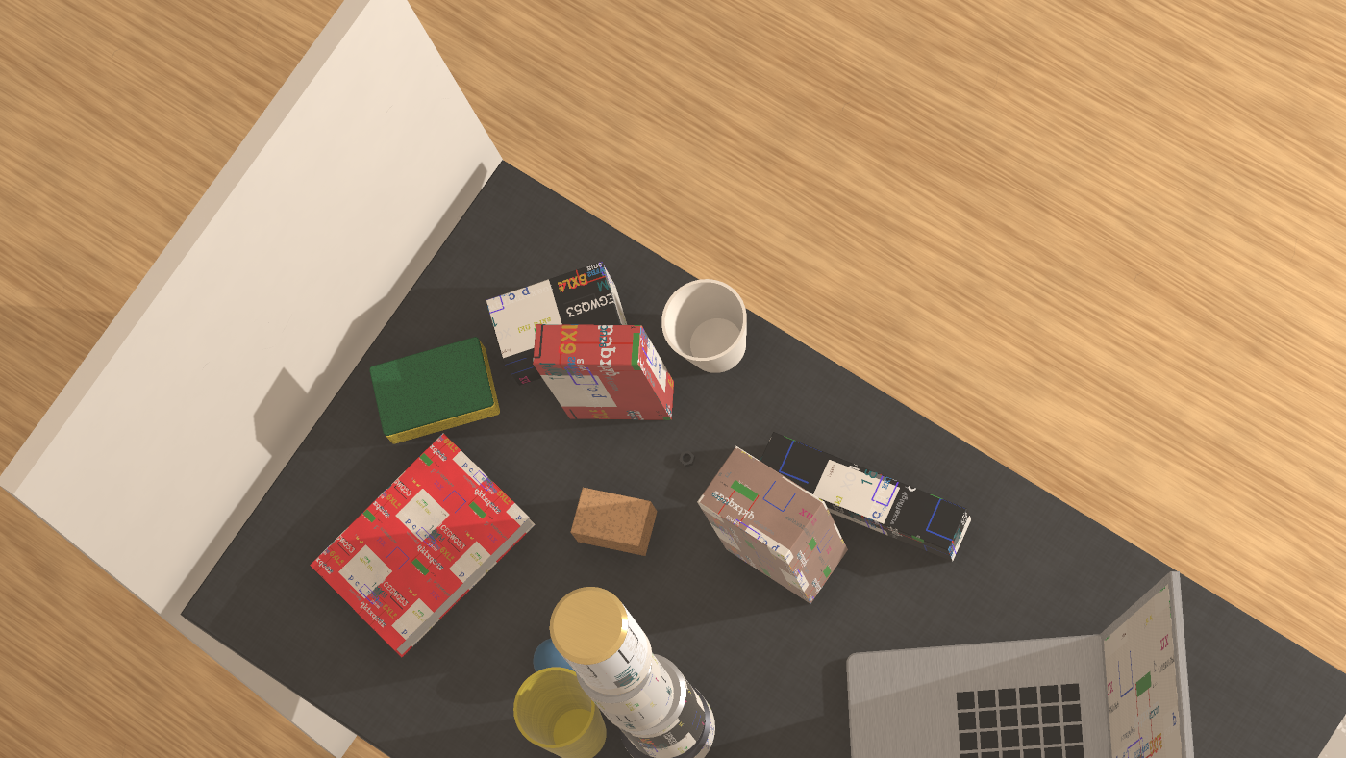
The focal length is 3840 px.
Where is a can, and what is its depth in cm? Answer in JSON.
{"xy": [601, 641], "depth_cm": 316.4}
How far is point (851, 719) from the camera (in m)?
3.496
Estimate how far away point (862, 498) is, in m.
3.528
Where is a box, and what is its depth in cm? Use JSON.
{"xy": [604, 371], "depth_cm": 348.8}
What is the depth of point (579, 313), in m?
3.596
